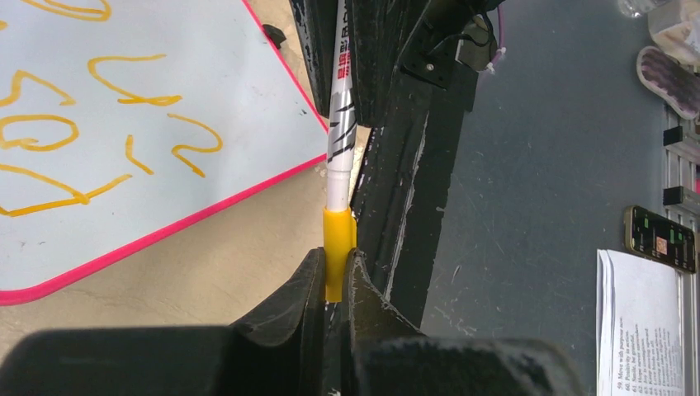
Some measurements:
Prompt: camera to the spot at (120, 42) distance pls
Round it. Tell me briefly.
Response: Approximately 24 cm.

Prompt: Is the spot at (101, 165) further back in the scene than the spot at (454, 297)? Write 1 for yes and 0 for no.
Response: 0

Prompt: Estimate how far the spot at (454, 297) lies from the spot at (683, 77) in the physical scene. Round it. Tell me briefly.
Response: I'd say 64 cm.

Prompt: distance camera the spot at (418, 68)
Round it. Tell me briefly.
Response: 45 cm or so.

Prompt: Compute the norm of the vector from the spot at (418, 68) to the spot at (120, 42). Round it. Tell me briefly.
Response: approx 33 cm

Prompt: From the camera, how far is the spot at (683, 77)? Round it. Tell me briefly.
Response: 65 cm from the camera.

